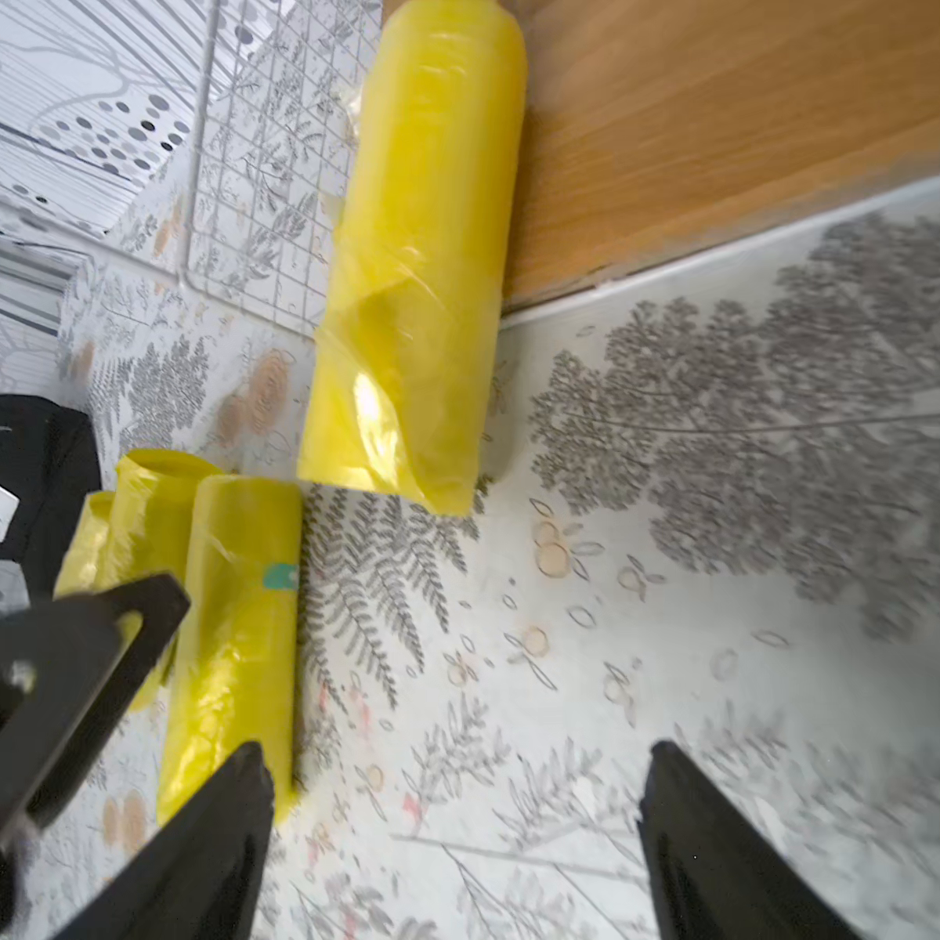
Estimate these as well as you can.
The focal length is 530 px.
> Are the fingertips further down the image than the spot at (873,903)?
no
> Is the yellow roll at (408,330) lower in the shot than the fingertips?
no
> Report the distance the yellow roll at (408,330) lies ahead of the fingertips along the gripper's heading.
0.080 m
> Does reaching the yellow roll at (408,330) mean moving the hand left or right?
left
